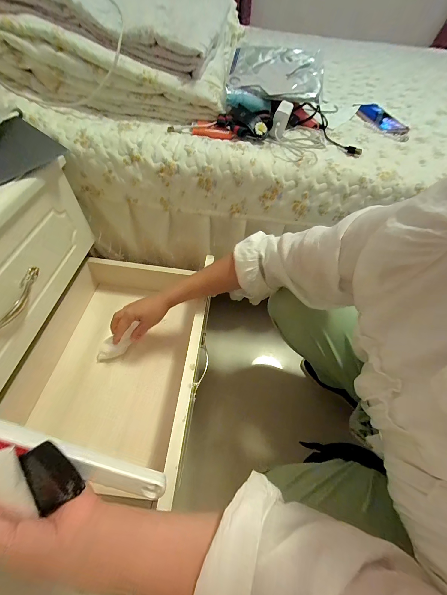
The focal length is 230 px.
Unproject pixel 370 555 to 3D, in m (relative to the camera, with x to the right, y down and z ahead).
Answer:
(0.125, 0.219, 0.194)

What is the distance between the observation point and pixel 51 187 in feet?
1.22

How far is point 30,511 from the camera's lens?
0.24 m

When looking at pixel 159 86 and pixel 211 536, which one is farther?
pixel 159 86

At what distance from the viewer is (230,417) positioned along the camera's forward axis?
625 millimetres

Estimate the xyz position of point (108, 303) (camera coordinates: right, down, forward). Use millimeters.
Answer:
(-287, 14, 570)

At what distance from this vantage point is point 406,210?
0.18 metres

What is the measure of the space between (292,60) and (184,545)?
2.736ft

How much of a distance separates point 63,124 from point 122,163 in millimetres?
112

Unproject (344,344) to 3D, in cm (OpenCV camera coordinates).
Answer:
(20.7, 8.1, 39.0)

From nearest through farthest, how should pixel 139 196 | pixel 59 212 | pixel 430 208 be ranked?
pixel 430 208 < pixel 59 212 < pixel 139 196

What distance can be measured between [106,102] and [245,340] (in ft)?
2.14

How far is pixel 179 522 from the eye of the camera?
238 millimetres

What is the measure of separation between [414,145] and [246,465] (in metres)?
0.87

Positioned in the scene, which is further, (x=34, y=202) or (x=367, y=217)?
(x=34, y=202)

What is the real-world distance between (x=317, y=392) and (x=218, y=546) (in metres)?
0.51

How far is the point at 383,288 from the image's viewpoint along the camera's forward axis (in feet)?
0.68

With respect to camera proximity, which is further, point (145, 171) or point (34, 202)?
point (145, 171)

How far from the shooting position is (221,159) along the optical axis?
0.43 metres

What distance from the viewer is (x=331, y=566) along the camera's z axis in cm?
18.9

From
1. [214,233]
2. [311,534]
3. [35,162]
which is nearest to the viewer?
[311,534]

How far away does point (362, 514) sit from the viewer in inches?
10.34

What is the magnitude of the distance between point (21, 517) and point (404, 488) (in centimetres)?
38.3
